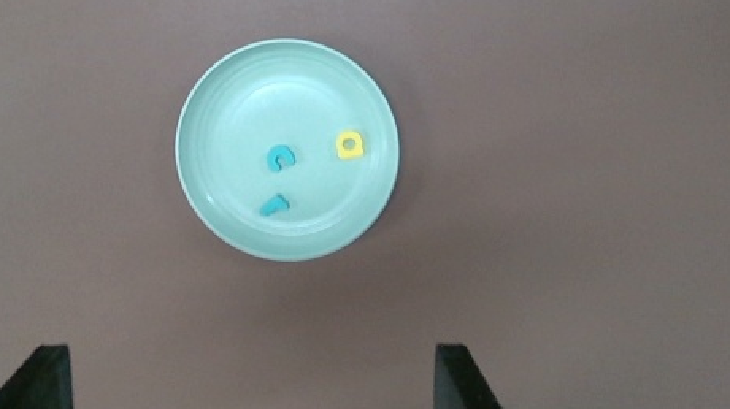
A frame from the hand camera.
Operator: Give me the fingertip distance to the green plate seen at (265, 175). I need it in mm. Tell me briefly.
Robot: Estimated at 399mm.
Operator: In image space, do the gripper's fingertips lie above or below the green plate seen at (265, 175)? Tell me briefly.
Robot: The gripper's fingertips appear below the green plate seen at (265, 175) in the photo.
